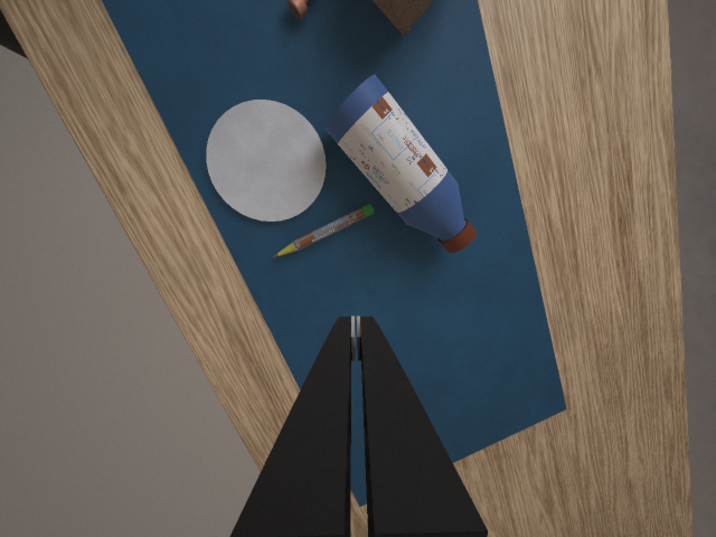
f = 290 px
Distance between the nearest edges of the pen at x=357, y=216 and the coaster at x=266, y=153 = 19 mm
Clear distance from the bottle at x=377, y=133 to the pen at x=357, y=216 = 14 mm
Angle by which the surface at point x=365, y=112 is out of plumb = 82 degrees
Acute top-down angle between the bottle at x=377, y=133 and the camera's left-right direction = 47 degrees
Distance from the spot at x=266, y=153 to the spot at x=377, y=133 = 96 mm
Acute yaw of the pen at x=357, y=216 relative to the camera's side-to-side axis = 25 degrees
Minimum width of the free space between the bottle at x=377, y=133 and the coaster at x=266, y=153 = 11 mm
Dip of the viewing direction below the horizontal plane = 75 degrees
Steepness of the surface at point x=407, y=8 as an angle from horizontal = 90 degrees
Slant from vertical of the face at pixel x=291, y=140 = 90 degrees
